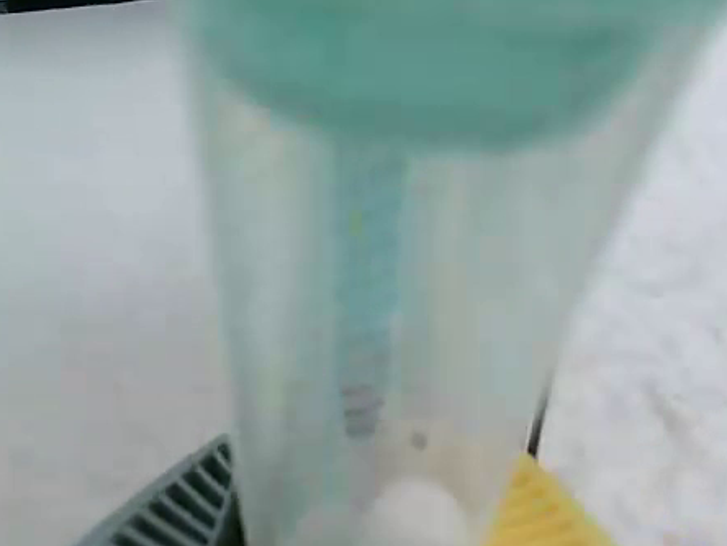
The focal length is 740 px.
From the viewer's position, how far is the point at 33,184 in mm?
326

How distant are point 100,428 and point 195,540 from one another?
0.165 metres

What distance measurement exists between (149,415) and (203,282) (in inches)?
2.46

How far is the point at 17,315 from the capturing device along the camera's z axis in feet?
0.910

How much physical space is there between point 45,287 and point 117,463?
0.086 metres

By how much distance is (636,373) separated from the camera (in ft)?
0.912

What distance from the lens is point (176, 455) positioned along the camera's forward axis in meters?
0.243

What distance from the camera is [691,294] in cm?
30.6

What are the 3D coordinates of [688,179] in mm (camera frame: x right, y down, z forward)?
(151, -43, 354)

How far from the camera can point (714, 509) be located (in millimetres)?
244

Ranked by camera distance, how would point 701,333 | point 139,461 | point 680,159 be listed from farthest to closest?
point 680,159, point 701,333, point 139,461

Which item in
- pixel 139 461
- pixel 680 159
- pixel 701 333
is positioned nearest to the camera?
pixel 139 461

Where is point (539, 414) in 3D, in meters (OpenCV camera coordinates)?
(0.062, 0.050, 0.263)

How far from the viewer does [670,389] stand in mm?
274

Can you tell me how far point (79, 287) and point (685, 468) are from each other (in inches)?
9.06

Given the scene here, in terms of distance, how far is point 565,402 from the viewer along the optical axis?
0.267 m

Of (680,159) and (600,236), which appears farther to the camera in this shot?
(680,159)

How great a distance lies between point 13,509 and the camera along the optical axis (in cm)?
22.7

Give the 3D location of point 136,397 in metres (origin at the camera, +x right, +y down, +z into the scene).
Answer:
(-0.080, 0.044, 0.257)

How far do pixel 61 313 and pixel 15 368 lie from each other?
0.027 meters

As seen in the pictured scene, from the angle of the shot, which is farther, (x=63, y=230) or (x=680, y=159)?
(x=680, y=159)

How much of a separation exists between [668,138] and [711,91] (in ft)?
0.175
